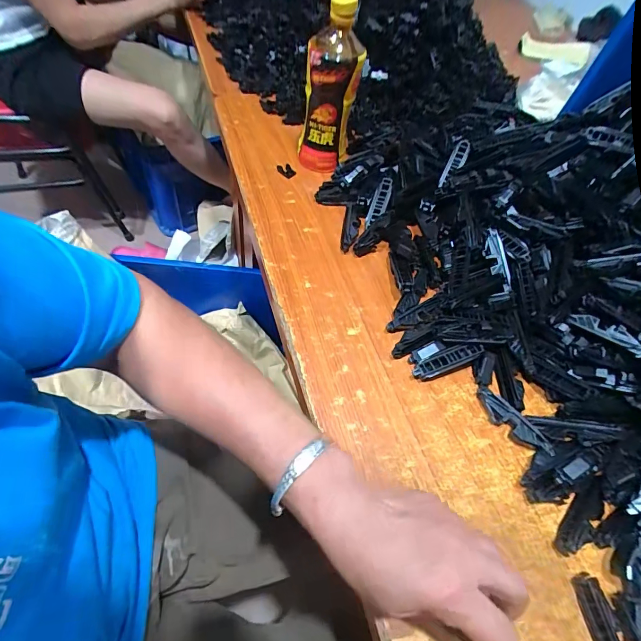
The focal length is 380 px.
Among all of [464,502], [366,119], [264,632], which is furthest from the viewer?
[366,119]

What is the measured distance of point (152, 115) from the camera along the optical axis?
0.825 metres

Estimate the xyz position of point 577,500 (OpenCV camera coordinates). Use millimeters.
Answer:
(225, 159, 340)

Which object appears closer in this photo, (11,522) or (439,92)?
(11,522)

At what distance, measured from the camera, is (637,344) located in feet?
1.210

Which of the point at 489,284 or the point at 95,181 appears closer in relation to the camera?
the point at 489,284

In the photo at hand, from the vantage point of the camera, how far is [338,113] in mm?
503

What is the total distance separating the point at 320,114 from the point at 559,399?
0.440m

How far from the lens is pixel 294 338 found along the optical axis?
399mm

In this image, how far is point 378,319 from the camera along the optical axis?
0.431 m

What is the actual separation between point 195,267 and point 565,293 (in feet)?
2.256

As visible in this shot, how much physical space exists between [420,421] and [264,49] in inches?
28.73

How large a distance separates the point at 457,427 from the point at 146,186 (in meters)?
1.176

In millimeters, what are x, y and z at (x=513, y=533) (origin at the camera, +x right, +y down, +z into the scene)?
(162, 179, 323)

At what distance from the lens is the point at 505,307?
0.419 meters

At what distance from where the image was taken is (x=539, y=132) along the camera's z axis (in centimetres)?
51.1

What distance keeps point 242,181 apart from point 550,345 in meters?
0.434

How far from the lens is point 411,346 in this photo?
40.3cm

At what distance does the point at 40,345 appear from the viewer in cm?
23.1

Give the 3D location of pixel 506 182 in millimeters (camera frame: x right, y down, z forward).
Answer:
(229, -170, 475)

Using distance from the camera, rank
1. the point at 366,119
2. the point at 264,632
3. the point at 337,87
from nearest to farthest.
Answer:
the point at 264,632, the point at 337,87, the point at 366,119

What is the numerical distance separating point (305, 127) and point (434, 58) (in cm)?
27.1
